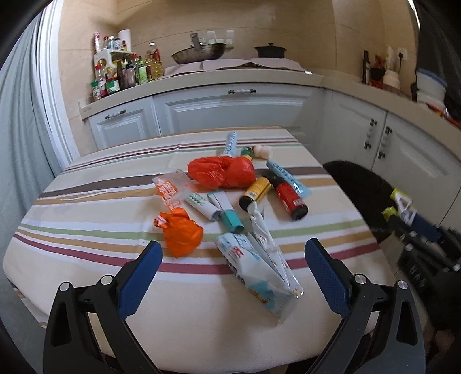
How wide must the gripper open to fit around the red plastic bag located at <213, 172> (cm)? Number only. 4.5
Work out how far the red plastic bag located at <213, 172> is from the camera's viewpoint. I need it in cm. Number only. 25.0
Let me know the length of the red plastic bag located at <213, 172>. I need it in cm. Number only. 9.4
How far off is the black pot located at <268, 51> from the small orange bag located at <183, 234> (cm)? Number only. 105.8
